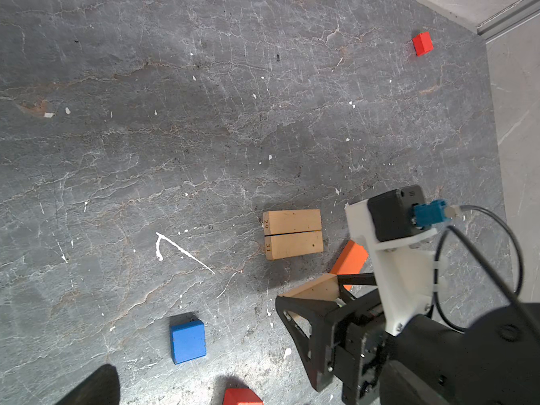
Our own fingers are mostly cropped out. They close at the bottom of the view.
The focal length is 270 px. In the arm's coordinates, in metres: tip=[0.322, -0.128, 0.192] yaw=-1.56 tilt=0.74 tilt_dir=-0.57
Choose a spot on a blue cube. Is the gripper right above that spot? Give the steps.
Blue cube: at (188, 335)
Spot straight below the gripper: (162, 308)
Error right in the picture ≈ 0.022 m
Error up in the picture ≈ -0.023 m
Picture right, in the arm's axes = (cos(yaw), sin(yaw)) = (cos(-1.56), sin(-1.56)) = (0.011, -1.000)
Picture up, in the arm's axes = (-sin(yaw), cos(yaw)) = (1.000, 0.011)
Move = error right * picture right + error up * picture up = 0.022 * (0.011, -1.000) + (-0.023) * (1.000, 0.011) = (-0.023, -0.022) m
New position = tip + move = (0.322, -0.128) + (-0.023, -0.022) = (0.299, -0.150) m
Distance to move = sqrt((-0.023)^2 + (-0.022)^2) = 0.032 m
Lined up (within 0.02 m)? 0.032 >= 0.02, so no
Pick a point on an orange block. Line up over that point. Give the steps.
Orange block: at (353, 257)
Spot straight below the gripper: (162, 308)
Error right in the picture ≈ 0.239 m
Error up in the picture ≈ 0.046 m
Picture right, in the arm's axes = (cos(yaw), sin(yaw)) = (cos(-1.56), sin(-1.56)) = (0.011, -1.000)
Picture up, in the arm's axes = (-sin(yaw), cos(yaw)) = (1.000, 0.011)
Move = error right * picture right + error up * picture up = 0.239 * (0.011, -1.000) + 0.046 * (1.000, 0.011) = (0.049, -0.238) m
New position = tip + move = (0.322, -0.128) + (0.049, -0.238) = (0.371, -0.366) m
Distance to move = sqrt(0.049^2 + (-0.238)^2) = 0.243 m
Lined up already (within 0.02 m)? 0.243 >= 0.02, so no
